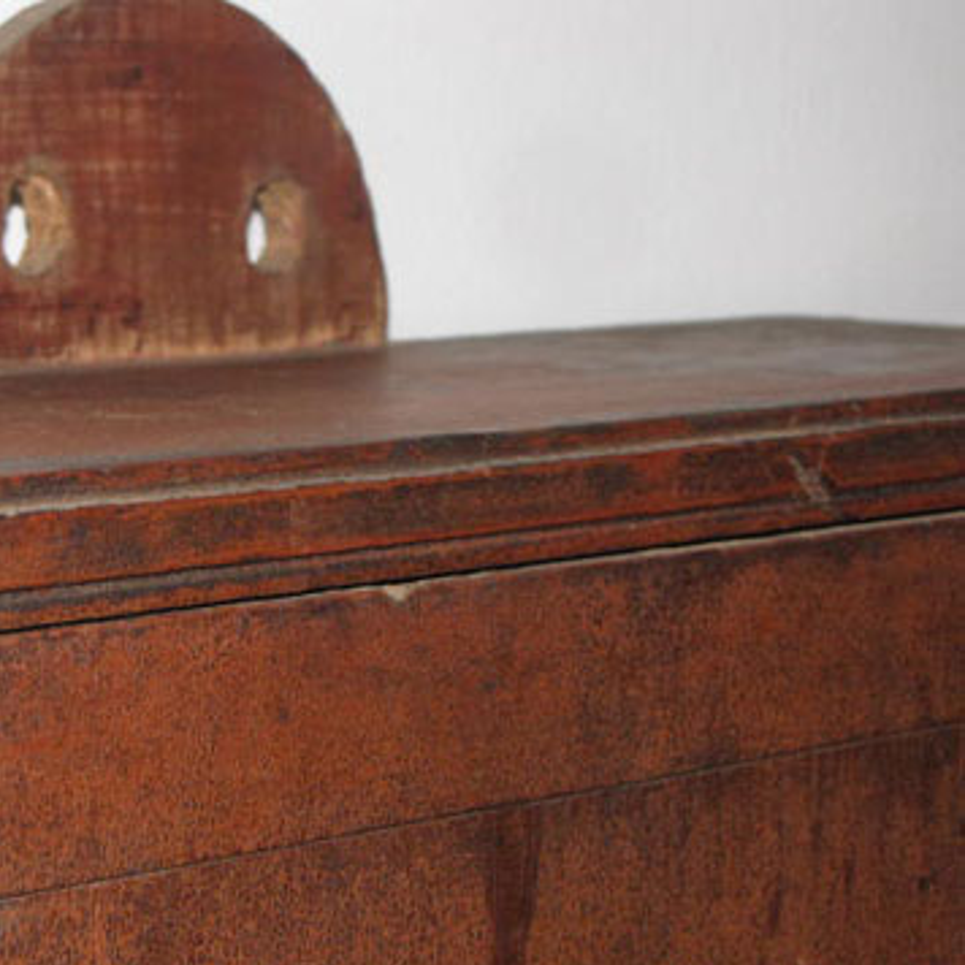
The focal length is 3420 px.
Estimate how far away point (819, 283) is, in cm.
102.9
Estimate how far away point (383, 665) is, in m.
0.623
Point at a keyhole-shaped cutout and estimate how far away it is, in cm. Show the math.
Location: (33, 226)
Endpoints: (31, 277), (39, 174)
Size in the image = √((39 - 31)² + (277 - 174)²) = 103 px
Physical size ≈ 2.4 cm
Distance from the camera = focal length × physical size / size in the image = 3420 × 2.4 / 103 = 79.7 cm
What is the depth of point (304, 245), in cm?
85.0
